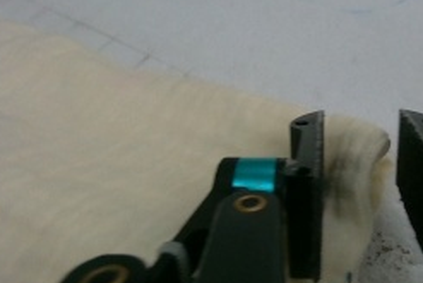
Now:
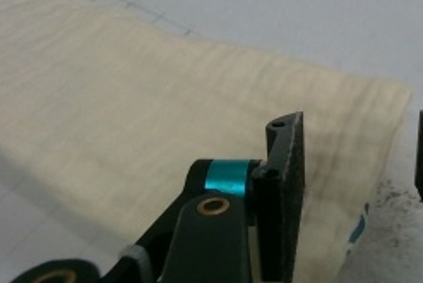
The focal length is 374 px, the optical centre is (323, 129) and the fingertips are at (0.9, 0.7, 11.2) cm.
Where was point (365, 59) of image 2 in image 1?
[348, 88]
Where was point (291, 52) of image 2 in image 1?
[266, 80]
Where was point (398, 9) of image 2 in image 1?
[381, 29]
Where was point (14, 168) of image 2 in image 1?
out of view
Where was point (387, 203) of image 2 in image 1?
[379, 260]
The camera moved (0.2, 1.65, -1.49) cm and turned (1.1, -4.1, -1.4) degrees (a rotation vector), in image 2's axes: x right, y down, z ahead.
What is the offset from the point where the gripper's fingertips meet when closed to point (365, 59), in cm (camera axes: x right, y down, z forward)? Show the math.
Same point in image 1: (348, 88)
Lens distortion: small
Without the rotation = (348, 88) rotated by (-1.1, 4.1, 1.4) degrees = (376, 96)
Disparity in y = 96 - 59 = 37 px
Pixels from centre = 96 - 129 = -33 px
Depth = (focal length * move down - pixels from centre * move ahead) / disparity = (374 * 1.65 - (-33) * (-1.49)) / 37 = (617.1 - 49.17) / 37 = 567.93 / 37 = 15.3 cm
Right of the camera = (x - centre x) * depth / focal length = (365 - 323) * 15.3 / 374 = 1.7 cm
Down from the camera = (y - centre y) * depth / focal length = (59 - 129) * 15.3 / 374 = -2.9 cm
From the fingertips = (right, down, depth) - fingertips = (1.7, -2.9, 15.3) - (0.9, 0.7, 11.2) = (0.8, -3.6, 4.1) cm
If I closed now, would that point be between the fingertips? no
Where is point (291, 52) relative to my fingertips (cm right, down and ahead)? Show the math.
Same point in image 1: (266, 80)
Lens distortion: small
Without the rotation = (266, 80) rotated by (-1.1, 4.1, 1.4) degrees = (294, 87)
Disparity in y = 87 - 52 = 35 px
Pixels from centre = 87 - 129 = -42 px
Depth = (focal length * move down - pixels from centre * move ahead) / disparity = (374 * 1.65 - (-42) * (-1.49)) / 35 = (617.1 - 62.58) / 35 = 554.52 / 35 = 15.8 cm
Right of the camera = (x - centre x) * depth / focal length = (291 - 323) * 15.8 / 374 = -1.4 cm
Down from the camera = (y - centre y) * depth / focal length = (52 - 129) * 15.8 / 374 = -3.3 cm
From the fingertips = (right, down, depth) - fingertips = (-1.4, -3.3, 15.8) - (0.9, 0.7, 11.2) = (-2.3, -4.0, 4.6) cm
If I closed now, would that point be between the fingertips? no
